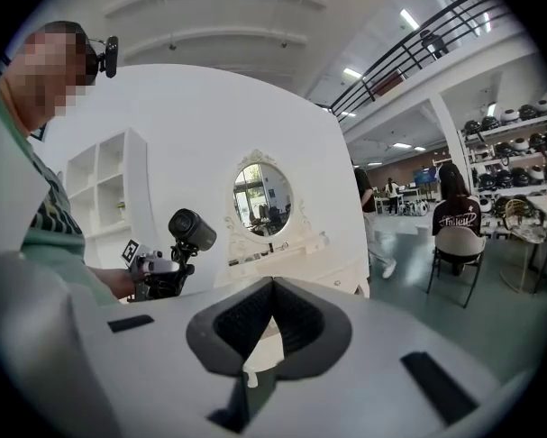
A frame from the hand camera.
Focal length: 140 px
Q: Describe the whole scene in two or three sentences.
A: A gripper with black jaws points toward a white vanity with an ornate mirror, while a person in a green top stands on the left using a handheld device. On the right, a large open room has a person seated on a folding chair, other people further back, and shelves full of rounded black and white items. A railed upper level runs above the room.
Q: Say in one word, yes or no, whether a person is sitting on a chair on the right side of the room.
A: Yes
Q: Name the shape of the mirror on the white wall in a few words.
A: Oval, with an ornate frame
Q: Looking at this photo, what's the depth of the spot at pixel x=218, y=255? No need to be exact. Reply in plain English.
A: The depth of the spot at pixel x=218, y=255 is 94 cm.
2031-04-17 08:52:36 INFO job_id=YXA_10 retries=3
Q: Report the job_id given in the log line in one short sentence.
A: The job_id is YXA_10.
Q: How far is the spot at x=191, y=228 from me, looking through this camera? No need to be exact. Reply in plain English.
A: The camera sees the spot at x=191, y=228 at a depth of 25 cm.
